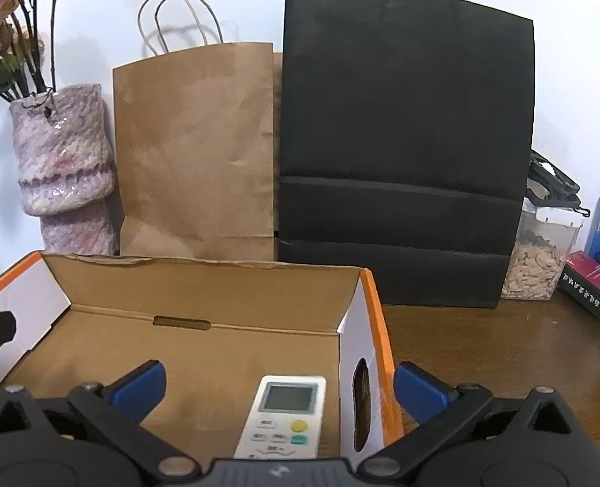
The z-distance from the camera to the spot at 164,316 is 31 cm.
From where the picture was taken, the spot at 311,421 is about 20 cm away.
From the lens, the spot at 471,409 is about 7 cm away.
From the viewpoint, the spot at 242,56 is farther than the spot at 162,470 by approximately 28 cm.
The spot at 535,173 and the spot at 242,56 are 33 cm apart.
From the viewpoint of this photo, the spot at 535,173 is 31 cm away.
